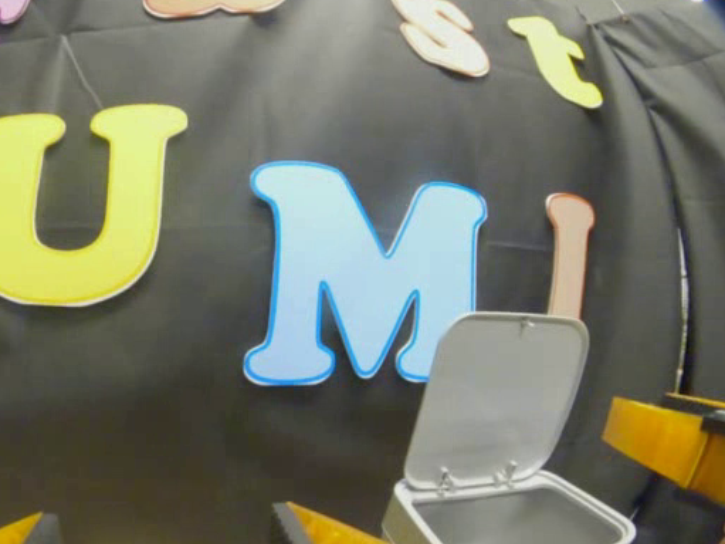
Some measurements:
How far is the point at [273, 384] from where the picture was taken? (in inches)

Its depth is about 23.6 inches.

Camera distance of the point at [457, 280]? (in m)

It's 0.720 meters away.

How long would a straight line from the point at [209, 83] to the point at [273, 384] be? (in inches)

It's about 21.0 inches.

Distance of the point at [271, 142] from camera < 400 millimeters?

no

